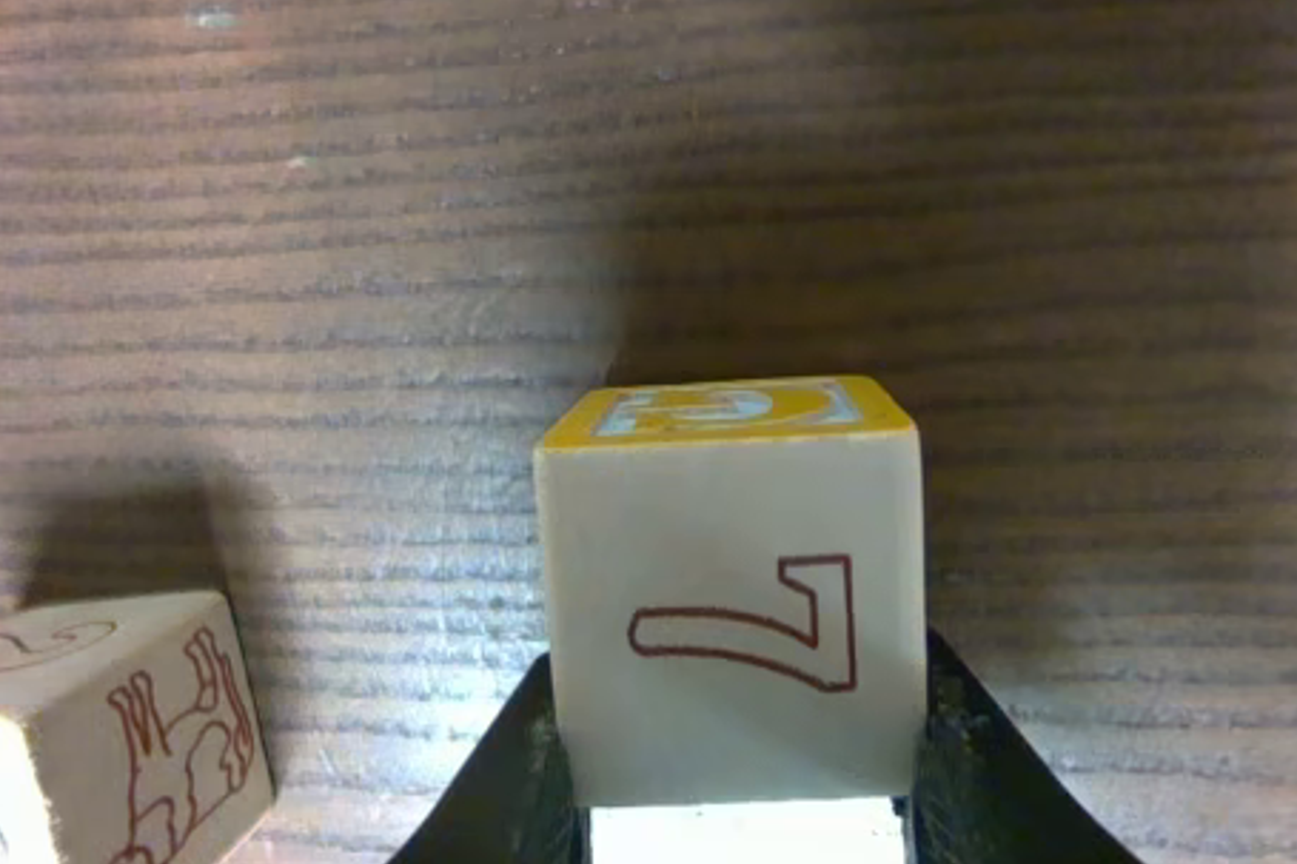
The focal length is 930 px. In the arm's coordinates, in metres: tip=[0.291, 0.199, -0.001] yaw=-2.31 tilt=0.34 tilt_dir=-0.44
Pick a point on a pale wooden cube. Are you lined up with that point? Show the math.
Pale wooden cube: at (47, 777)
Going straight down, the gripper lands at: (716, 732)
Error right in the picture ≈ -0.060 m
Error up in the picture ≈ 0.001 m
Picture right, in the arm's axes = (cos(yaw), sin(yaw)) = (cos(-2.31), sin(-2.31)) = (-0.674, -0.739)
Picture up, in the arm's axes = (-sin(yaw), cos(yaw)) = (0.739, -0.674)
Move = error right × picture right + error up × picture up = -0.060 × (-0.674, -0.739) + 0.001 × (0.739, -0.674) = (0.041, 0.044) m
Target = tip + move = (0.291, 0.199) + (0.041, 0.044) = (0.332, 0.243) m
Distance to move = √(0.041² + 0.044²) = 0.060 m
Lined up (within 0.02 m)? 0.060 ≥ 0.02, so no
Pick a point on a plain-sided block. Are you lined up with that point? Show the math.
Plain-sided block: at (731, 491)
Going straight down, the gripper lands at: (716, 732)
Error right in the picture ≈ 0.003 m
Error up in the picture ≈ 0.028 m
Picture right, in the arm's axes = (cos(yaw), sin(yaw)) = (cos(-2.31), sin(-2.31)) = (-0.674, -0.739)
Picture up, in the arm's axes = (-sin(yaw), cos(yaw)) = (0.739, -0.674)
Move = error right × picture right + error up × picture up = 0.003 × (-0.674, -0.739) + 0.028 × (0.739, -0.674) = (0.019, -0.021) m
Target = tip + move = (0.291, 0.199) + (0.019, -0.021) = (0.310, 0.178) m
Distance to move = √(0.019² + (-0.021)²) = 0.028 m
Lined up (within 0.02 m)? 0.028 ≥ 0.02, so no
